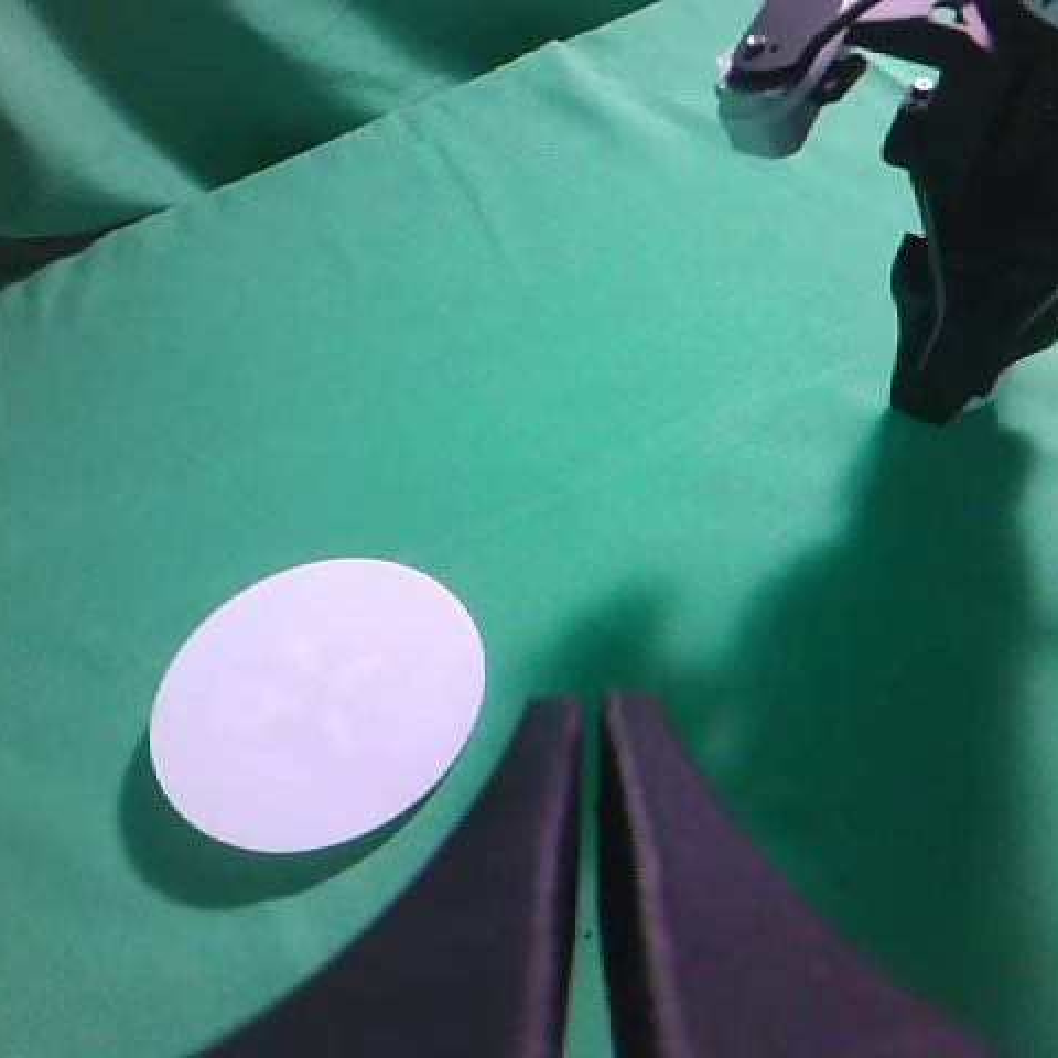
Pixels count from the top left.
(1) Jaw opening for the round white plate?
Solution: 4.6 inches
